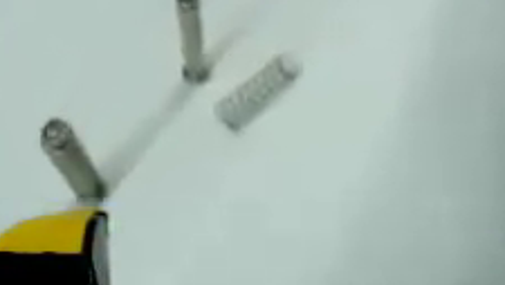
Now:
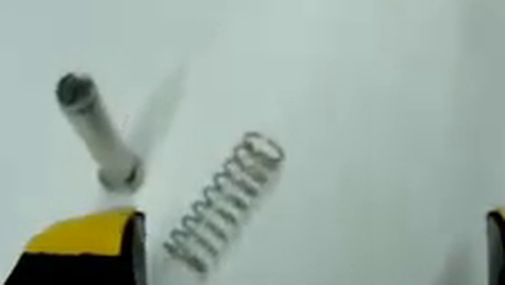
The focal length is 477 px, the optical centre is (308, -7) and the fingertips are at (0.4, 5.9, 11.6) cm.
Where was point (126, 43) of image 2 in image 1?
[210, 1]
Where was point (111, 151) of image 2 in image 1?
[196, 53]
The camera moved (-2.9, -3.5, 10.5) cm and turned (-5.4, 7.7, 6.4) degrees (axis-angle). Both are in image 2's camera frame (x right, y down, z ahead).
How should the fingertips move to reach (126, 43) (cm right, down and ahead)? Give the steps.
Match in image 1: (210, 1)
Lens distortion: noticeable, but triangulation still works here
Corrected for the turn = (210, 1) rotated by (5.4, -7.7, -6.4) degrees = (140, -30)
Disparity in y = -30 - 43 = -73 px
Pixels from centre = -30 - (-7) = -23 px
Depth = (focal length · move down - pixels from centre · move ahead) / disparity = (477 · (-3.5) - (-23) · 10.5) / (-73) = (-1669.5 - (-241.5)) / (-73) = -1428 / (-73) = 19.6 cm
Right of the camera ≈ -7.9 cm
Down from the camera ≈ 2.2 cm
From the fingertips = (right, down, depth) - fingertips = (-7.9, 2.2, 19.6) - (0.4, 5.9, 11.6) = (-8.3, -3.7, 8.0) cm
Between the fingers? no
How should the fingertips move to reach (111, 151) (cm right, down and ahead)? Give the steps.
Match in image 1: (196, 53)
Lens distortion: too large to triangulate
Depth ≈ 12.7 cm
Right of the camera ≈ -5.8 cm
Down from the camera ≈ 4.7 cm
From the fingertips = (right, down, depth) - fingertips = (-5.8, 4.7, 12.7) - (0.4, 5.9, 11.6) = (-6.2, -1.2, 1.1) cm
Between the fingers? no
